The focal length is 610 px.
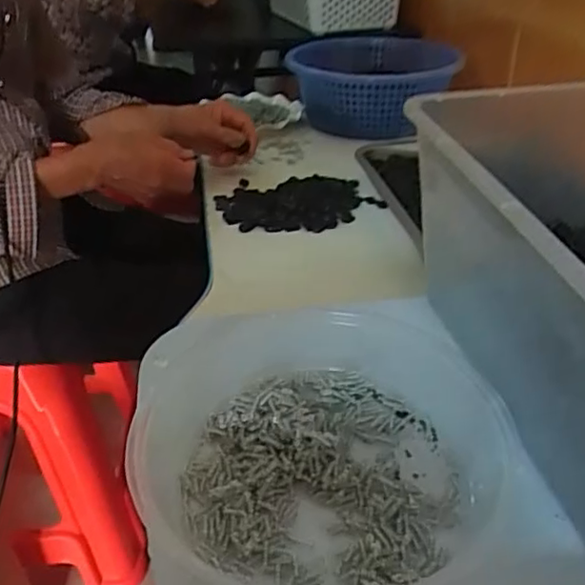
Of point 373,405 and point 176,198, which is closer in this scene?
point 373,405

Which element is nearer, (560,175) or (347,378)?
(347,378)

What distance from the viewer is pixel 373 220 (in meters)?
0.742

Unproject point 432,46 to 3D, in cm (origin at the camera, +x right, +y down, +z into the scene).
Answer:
(23.3, -41.1, 102.5)

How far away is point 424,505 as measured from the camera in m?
0.315

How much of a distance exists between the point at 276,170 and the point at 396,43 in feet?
1.274

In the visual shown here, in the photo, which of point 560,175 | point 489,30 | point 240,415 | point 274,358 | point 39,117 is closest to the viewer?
point 240,415

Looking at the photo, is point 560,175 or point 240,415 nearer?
point 240,415

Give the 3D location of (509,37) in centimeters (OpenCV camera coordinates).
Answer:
(37.5, -44.1, 106.4)

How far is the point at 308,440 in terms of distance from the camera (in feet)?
1.094

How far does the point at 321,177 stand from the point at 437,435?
498mm

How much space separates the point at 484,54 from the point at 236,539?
1.020 metres

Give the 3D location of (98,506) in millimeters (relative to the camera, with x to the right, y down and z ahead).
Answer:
(-297, 328, 941)

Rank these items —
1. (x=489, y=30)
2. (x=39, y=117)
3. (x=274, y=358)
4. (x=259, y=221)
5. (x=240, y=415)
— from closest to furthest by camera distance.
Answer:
(x=240, y=415), (x=274, y=358), (x=259, y=221), (x=39, y=117), (x=489, y=30)

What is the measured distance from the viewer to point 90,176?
70.0 cm

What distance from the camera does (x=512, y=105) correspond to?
1.363 ft

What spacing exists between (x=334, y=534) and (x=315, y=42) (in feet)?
3.230

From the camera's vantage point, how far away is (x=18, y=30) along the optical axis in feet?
2.537

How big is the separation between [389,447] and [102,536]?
0.742m

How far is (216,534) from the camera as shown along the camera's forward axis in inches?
11.98

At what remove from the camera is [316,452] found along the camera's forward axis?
1.079 ft

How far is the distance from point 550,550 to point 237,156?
63.7cm

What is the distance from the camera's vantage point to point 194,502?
322 mm
